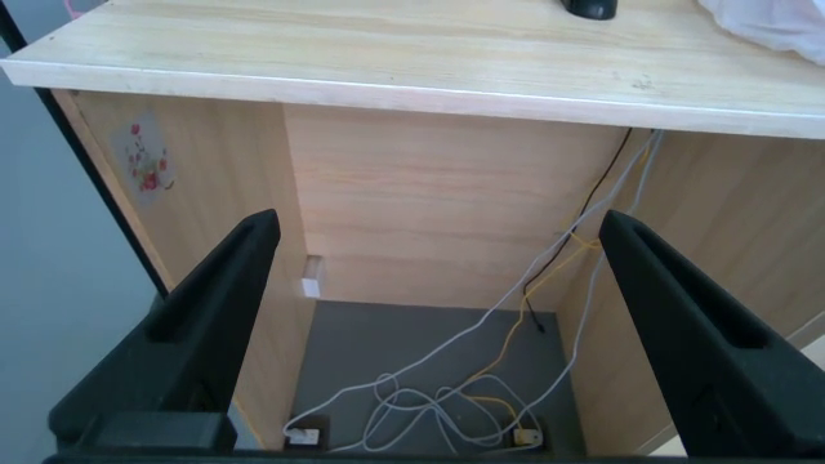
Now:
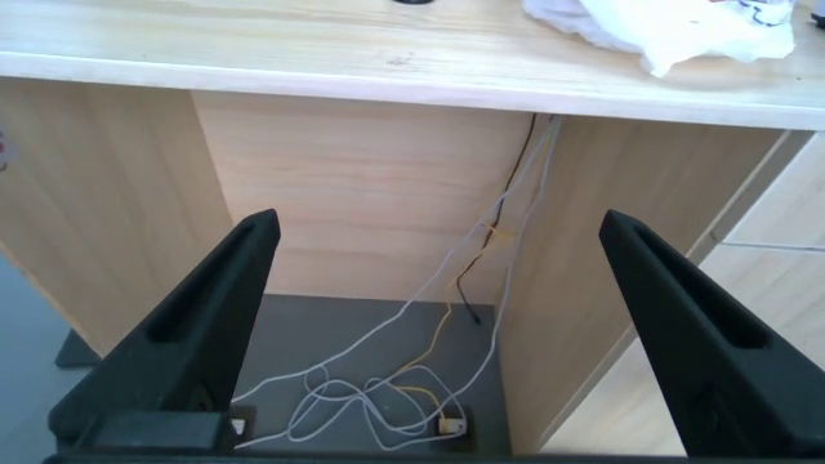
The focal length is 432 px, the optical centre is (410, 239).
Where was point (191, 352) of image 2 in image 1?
on the gripper
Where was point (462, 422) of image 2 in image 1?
[537, 433]
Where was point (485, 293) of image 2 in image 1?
[550, 301]
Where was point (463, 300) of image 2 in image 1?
[529, 308]
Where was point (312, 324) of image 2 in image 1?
[376, 332]
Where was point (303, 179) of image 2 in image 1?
[384, 188]
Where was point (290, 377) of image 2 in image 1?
[360, 386]
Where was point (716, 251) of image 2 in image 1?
out of view
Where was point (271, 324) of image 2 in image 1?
[335, 332]
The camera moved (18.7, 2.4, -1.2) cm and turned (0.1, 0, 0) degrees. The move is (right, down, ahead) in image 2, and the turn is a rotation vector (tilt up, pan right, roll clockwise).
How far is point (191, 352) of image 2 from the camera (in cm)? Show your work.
Same point in image 1: it moves with the camera, so can't triangulate
Depth by eye ≈ 8.2 cm
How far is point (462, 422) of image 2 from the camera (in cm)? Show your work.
Same point in image 1: (537, 433)
Lens distortion: small
With the camera's turn undone = (537, 433) rotated by (-0.1, 0, 0) degrees = (537, 434)
Parallax in x = 537 - 462 = 75 px
Pixels from centre = 537 - 410 = 127 px
Depth = (focal length × move right - pixels from centre × move ahead) / parallax = (432 × 18.7 - 127 × (-1.2)) / 75 = (8078.4 - (-152.4)) / 75 = 8230.8 / 75 = 109.7 cm
